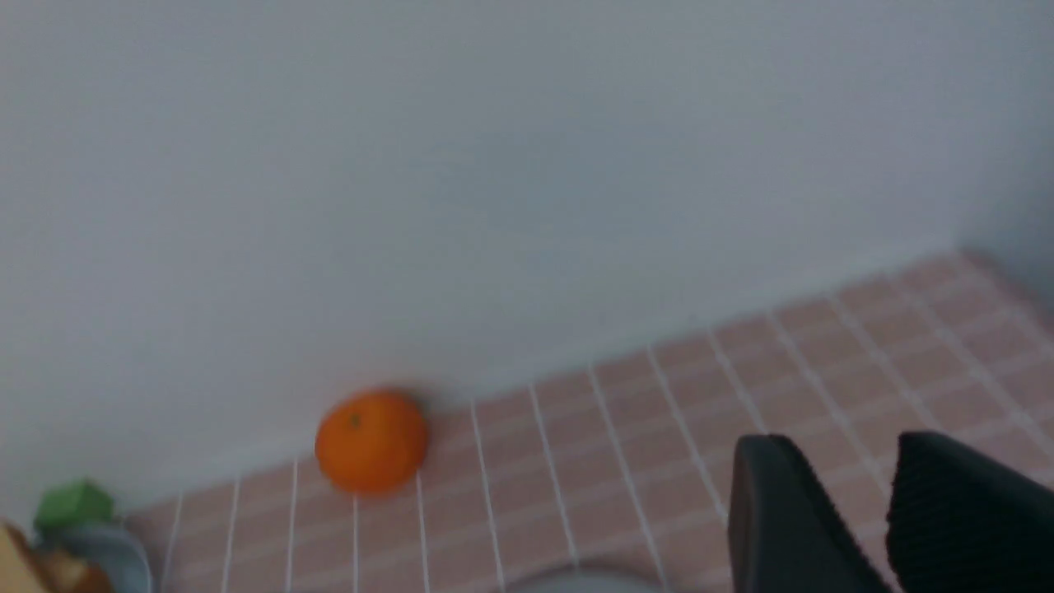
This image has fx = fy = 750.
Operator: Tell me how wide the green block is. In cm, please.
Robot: Just about 3.4 cm.
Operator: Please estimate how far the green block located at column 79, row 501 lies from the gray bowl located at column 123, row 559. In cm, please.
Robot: I'd say 6.2 cm.
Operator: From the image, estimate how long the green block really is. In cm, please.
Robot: It measures roughly 5.7 cm.
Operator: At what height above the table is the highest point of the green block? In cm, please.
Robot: It reaches 4.8 cm.
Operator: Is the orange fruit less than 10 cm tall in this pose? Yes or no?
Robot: Yes
